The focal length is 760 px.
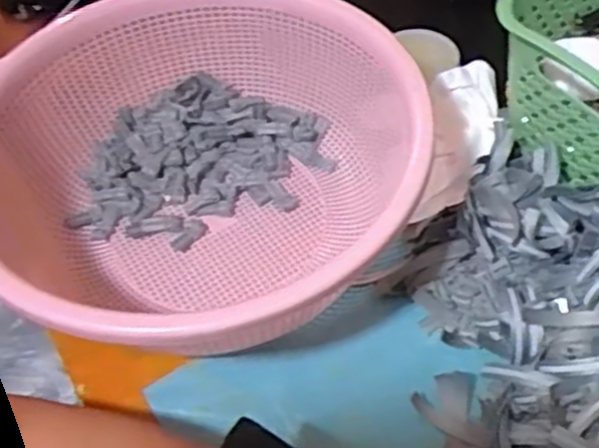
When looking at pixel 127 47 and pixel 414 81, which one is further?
pixel 127 47

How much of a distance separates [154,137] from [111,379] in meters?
0.182

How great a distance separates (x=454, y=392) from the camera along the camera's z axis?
0.437 m

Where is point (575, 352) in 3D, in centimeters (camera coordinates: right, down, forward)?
(16.2, 7.5, 43.7)

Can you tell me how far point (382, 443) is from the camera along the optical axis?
1.403 feet

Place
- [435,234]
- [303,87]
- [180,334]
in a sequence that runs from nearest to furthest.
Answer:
[180,334]
[435,234]
[303,87]

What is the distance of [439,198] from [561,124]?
0.098 metres

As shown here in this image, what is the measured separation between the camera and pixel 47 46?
1.663 ft

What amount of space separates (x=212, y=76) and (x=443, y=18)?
0.241m

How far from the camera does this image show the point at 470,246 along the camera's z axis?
19.16 inches

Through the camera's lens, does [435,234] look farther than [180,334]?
Yes

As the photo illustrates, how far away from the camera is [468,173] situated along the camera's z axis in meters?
0.516

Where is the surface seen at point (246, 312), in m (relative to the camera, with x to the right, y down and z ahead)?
(-0.025, 0.042, 0.369)

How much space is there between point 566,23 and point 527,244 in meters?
0.195

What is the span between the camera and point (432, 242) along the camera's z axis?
1.619 ft

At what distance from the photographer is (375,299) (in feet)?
1.589

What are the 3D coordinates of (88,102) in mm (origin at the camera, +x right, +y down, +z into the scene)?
(-147, -85, 540)

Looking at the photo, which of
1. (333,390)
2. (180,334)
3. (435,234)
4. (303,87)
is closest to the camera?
(180,334)

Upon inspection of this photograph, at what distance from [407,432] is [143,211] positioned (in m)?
0.231

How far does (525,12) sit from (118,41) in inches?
11.24

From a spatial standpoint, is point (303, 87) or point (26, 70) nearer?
point (26, 70)

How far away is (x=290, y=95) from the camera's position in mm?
577

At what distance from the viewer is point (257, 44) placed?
55.4cm
